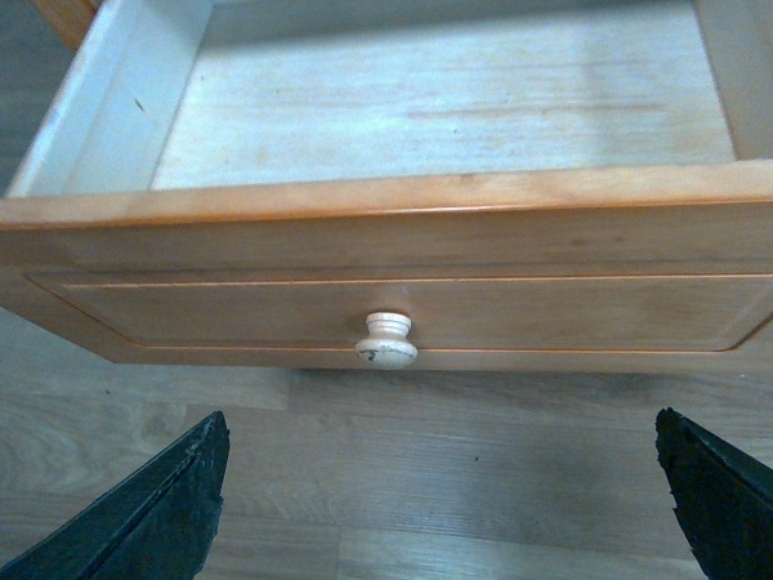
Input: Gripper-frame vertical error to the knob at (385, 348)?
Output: 4.5 centimetres down
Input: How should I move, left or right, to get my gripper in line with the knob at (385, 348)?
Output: left
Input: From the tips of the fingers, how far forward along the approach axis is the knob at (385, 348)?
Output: 9.1 centimetres
